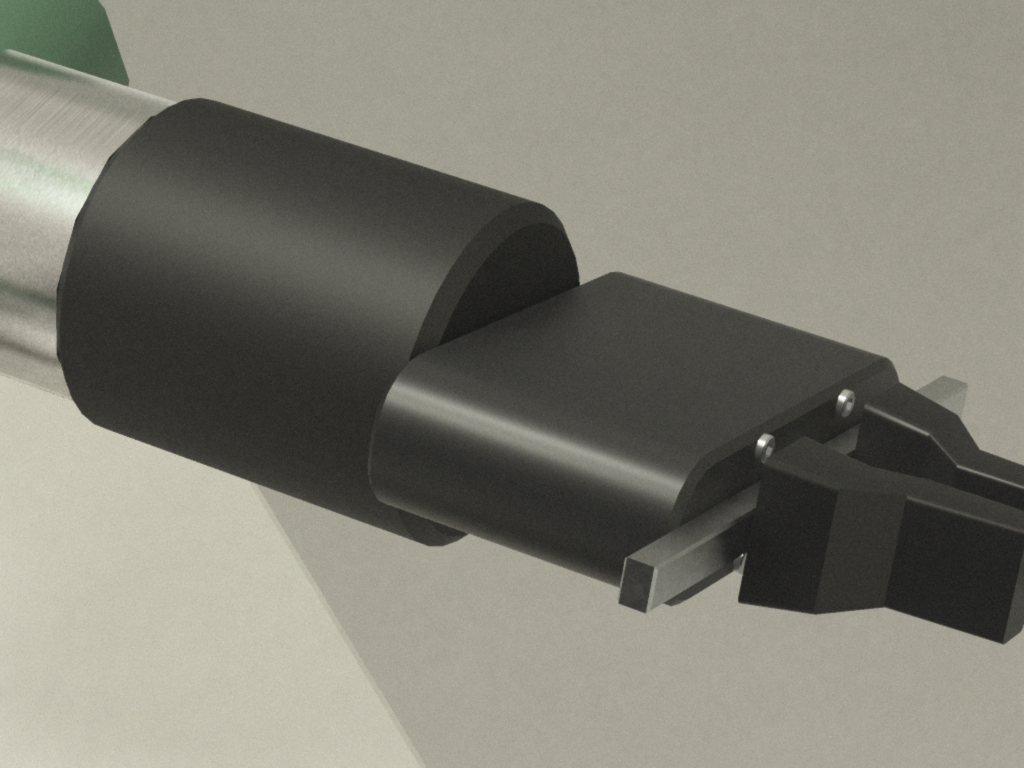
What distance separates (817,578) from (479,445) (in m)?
0.061

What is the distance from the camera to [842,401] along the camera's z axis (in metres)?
0.680

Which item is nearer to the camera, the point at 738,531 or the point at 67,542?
the point at 738,531

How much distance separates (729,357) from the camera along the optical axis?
685 millimetres

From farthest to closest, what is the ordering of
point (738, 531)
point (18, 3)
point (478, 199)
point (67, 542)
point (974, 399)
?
point (974, 399) → point (67, 542) → point (18, 3) → point (478, 199) → point (738, 531)

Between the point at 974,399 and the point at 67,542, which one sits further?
the point at 974,399

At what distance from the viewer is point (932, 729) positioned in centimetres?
176.2

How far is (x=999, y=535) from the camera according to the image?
2.093 feet

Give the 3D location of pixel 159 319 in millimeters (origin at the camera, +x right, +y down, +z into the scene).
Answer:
(-63, -12, 689)

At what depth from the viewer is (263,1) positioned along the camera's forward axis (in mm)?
2151

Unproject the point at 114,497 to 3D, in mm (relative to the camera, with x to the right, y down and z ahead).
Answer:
(-95, 27, 916)

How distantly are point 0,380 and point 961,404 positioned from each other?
30.6 centimetres

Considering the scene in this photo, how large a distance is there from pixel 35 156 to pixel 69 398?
0.049 m

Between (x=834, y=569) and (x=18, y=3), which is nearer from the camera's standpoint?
(x=834, y=569)

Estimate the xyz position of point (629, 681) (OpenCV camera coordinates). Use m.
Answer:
(0.055, 0.138, 1.784)

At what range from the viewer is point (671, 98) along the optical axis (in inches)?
82.26

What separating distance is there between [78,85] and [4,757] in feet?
0.643

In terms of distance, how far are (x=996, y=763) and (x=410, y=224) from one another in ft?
3.653

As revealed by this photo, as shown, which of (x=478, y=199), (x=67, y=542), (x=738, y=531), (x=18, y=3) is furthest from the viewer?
(x=67, y=542)

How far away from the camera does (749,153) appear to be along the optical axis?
6.746 ft

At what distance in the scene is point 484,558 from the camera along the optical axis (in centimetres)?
184.1

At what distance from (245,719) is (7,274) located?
18.9cm

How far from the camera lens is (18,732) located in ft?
2.831
